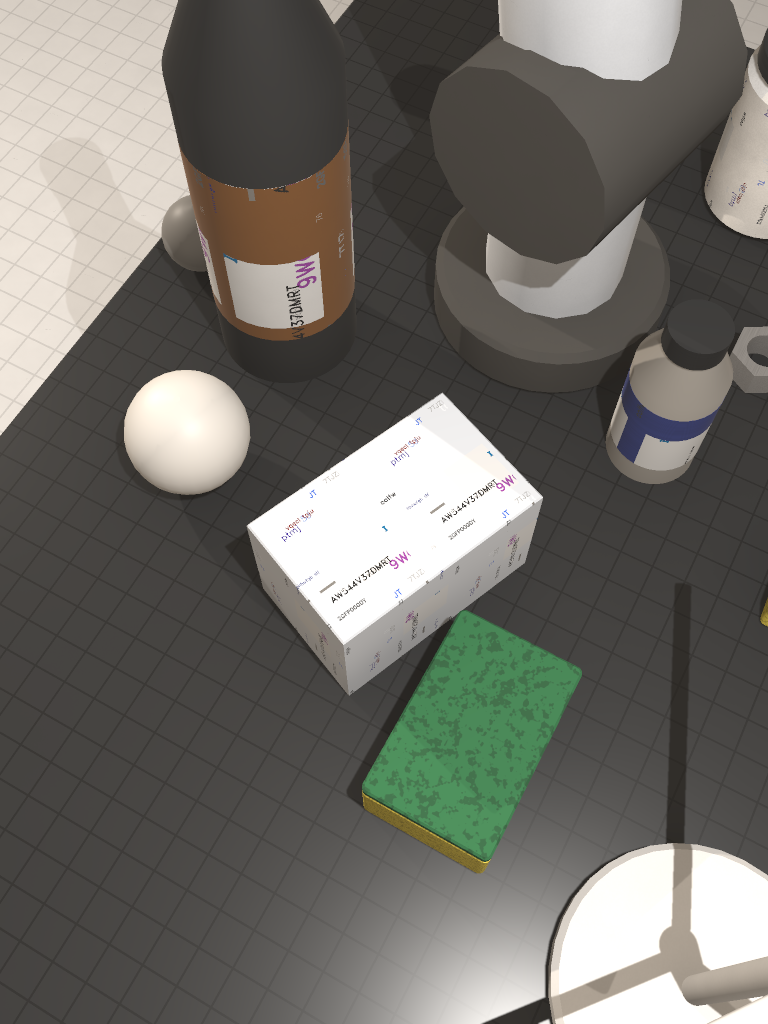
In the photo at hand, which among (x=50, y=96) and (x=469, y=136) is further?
(x=50, y=96)

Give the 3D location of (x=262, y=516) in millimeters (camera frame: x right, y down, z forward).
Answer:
(-54, 2, 477)

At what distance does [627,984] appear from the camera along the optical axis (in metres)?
0.447

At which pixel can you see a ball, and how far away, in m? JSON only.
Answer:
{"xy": [186, 432], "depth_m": 0.515}

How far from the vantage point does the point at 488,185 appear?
0.494 meters

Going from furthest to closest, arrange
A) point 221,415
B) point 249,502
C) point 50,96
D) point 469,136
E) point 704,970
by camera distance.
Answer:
point 50,96 > point 249,502 > point 221,415 > point 469,136 > point 704,970

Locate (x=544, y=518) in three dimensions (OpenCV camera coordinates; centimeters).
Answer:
(8.3, 0.3, 55.9)

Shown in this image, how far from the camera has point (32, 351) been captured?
1.482 meters

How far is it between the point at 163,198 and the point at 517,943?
136.6cm

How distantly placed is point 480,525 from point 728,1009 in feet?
0.734

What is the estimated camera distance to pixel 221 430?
52.2 centimetres

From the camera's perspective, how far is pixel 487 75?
444 millimetres

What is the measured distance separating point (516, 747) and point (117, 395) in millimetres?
292

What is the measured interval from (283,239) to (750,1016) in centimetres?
36.4

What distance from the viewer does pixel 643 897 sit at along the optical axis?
1.517 feet

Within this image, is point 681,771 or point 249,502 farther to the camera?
point 249,502

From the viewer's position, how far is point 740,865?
46.8 centimetres

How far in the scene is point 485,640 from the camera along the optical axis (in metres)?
0.487

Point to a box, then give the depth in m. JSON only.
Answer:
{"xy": [395, 540], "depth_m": 0.472}
